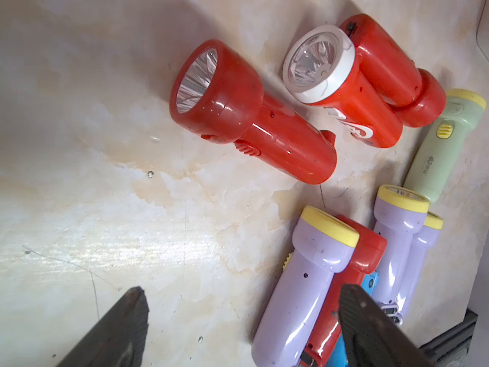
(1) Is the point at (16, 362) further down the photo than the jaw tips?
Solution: Yes.
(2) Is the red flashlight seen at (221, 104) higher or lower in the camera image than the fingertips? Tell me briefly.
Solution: In the camera image, the red flashlight seen at (221, 104) appears higher than the fingertips.
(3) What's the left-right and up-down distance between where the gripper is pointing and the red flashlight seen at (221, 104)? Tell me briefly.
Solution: 0.3 inches to the left and 1.8 inches up should do it.
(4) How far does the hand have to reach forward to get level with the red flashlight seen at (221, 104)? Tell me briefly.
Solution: Estimated 2.4 inches.
